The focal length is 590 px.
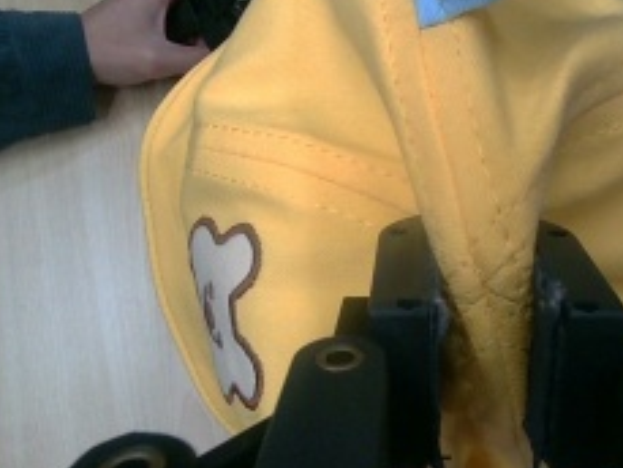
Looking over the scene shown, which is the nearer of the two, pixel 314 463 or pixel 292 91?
pixel 314 463

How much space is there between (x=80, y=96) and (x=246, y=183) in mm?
382

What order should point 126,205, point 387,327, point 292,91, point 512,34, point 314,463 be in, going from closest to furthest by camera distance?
1. point 314,463
2. point 387,327
3. point 512,34
4. point 292,91
5. point 126,205

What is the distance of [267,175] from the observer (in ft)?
0.401

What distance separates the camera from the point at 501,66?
0.302 ft

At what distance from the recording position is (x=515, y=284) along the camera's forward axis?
8.9 centimetres

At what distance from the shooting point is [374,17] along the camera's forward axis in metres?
0.089

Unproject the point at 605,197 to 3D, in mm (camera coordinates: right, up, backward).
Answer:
(69, 9, -130)

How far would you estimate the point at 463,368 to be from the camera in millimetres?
92

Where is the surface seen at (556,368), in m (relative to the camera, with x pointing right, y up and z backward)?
(0.033, -0.018, -0.075)

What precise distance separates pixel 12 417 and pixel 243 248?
359 mm

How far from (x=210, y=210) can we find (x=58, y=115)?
37.7 cm

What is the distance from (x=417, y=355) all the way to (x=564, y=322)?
2.0 cm

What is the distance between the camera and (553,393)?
7.6 cm

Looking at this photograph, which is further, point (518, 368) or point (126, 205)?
point (126, 205)

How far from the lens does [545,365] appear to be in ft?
0.257

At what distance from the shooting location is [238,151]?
0.419ft

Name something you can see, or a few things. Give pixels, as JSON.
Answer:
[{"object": "hat", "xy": [382, 134]}]
